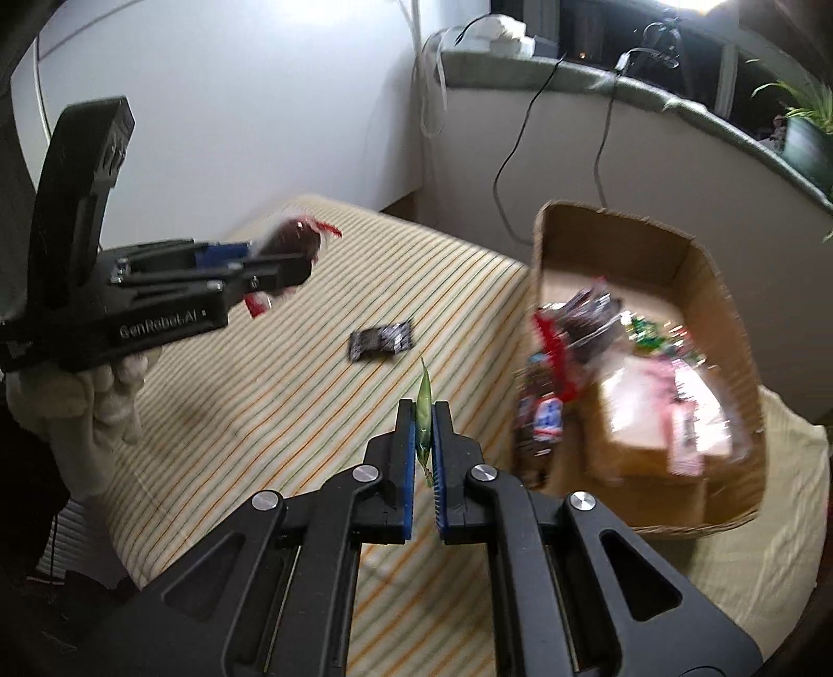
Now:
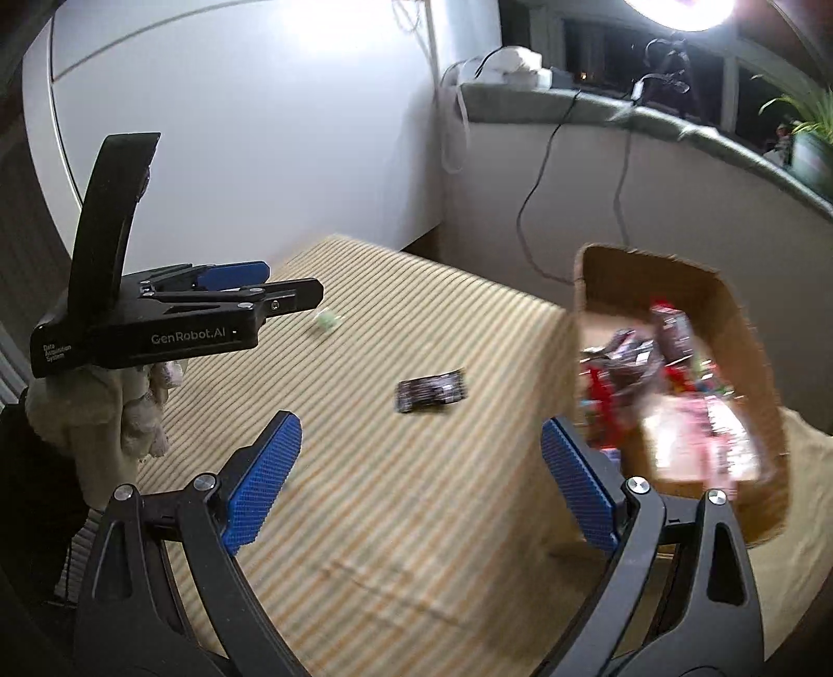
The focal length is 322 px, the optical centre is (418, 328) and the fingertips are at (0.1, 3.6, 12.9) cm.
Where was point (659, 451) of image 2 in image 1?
[616, 413]
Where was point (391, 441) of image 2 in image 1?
[339, 389]
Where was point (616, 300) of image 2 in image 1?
[582, 259]
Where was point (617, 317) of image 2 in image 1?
[581, 276]
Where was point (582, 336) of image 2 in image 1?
[540, 291]
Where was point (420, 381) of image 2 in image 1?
[371, 331]
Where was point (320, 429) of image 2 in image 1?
[273, 377]
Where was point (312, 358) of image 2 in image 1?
[272, 309]
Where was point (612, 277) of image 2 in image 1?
[578, 236]
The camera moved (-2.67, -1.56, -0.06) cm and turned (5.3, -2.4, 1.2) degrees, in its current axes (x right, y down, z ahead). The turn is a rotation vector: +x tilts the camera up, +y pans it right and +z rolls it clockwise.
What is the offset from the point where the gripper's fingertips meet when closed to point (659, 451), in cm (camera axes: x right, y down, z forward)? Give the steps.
Match in image 1: (616, 413)
Lens distortion: too large to triangulate
Depth by eye ≈ 14.0 cm
Right of the camera ≈ 14.3 cm
Down from the camera ≈ 7.3 cm
Offset = (right, down, depth) − fingertips = (14.3, 7.3, 14.0) − (0.1, 3.6, 12.9) = (14.2, 3.7, 1.1) cm
Between the fingers? no
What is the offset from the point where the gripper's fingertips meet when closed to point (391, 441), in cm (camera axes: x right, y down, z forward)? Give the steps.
Match in image 1: (339, 389)
Lens distortion: small
Corrected for the turn = (339, 389) rotated by (-5.3, 2.4, -1.2) degrees = (353, 421)
Shift in x = 353 − 391 = -38 px
Pixels from centre = 353 − 418 = -65 px
Depth = (focal length × move right − pixels from centre × move ahead) / shift = (322 × (-2.67) − (-65) × (-0.06)) / (-38) = (-859.74 − 3.9) / (-38) = -863.64 / (-38) = 22.7 cm
Right of the camera ≈ -2.0 cm
Down from the camera ≈ 8.3 cm
Offset = (right, down, depth) − fingertips = (-2.0, 8.3, 22.7) − (0.1, 3.6, 12.9) = (-2.1, 4.7, 9.8) cm
Between the fingers? no
